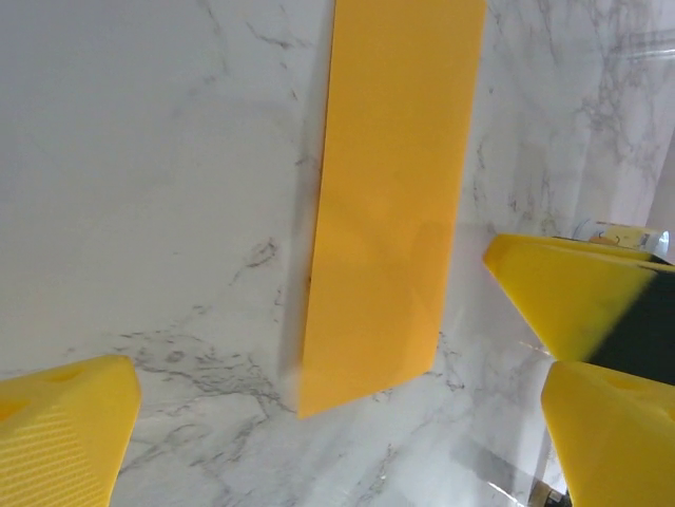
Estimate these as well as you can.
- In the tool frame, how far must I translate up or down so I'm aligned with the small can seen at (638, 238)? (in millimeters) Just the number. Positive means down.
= 91
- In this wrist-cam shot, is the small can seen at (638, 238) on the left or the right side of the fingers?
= right
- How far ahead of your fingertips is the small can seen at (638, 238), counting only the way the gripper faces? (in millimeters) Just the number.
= 248
